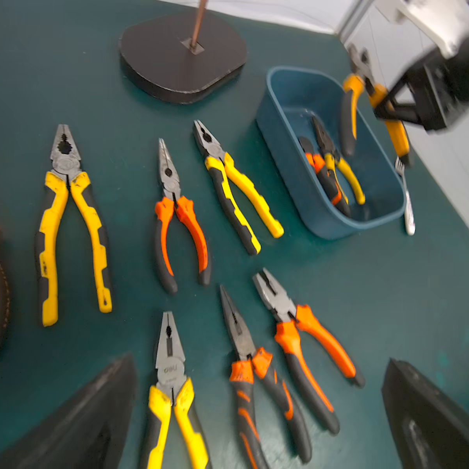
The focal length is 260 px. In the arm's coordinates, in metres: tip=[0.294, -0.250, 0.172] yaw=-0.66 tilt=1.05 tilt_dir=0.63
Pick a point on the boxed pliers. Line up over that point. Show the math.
Boxed pliers: pixel (333, 175)
Spot straight below the gripper: (180, 381)
Error right in the image ≈ 0.195 m
Error up in the image ≈ 0.263 m
Image right, in the arm's axes = (cos(yaw), sin(yaw)) = (cos(-0.66), sin(-0.66)) = (0.790, -0.613)
Image up, in the arm's axes = (-sin(yaw), cos(yaw)) = (0.613, 0.790)
Move = error right × image right + error up × image up = 0.195 × (0.790, -0.613) + 0.263 × (0.613, 0.790) = (0.315, 0.088) m
New position = tip + move = (0.294, -0.250) + (0.315, 0.088) = (0.609, -0.162) m
Distance to move = √(0.315² + 0.088²) = 0.327 m
Lined up already (within 0.02 m)? 0.327 ≥ 0.02, so no
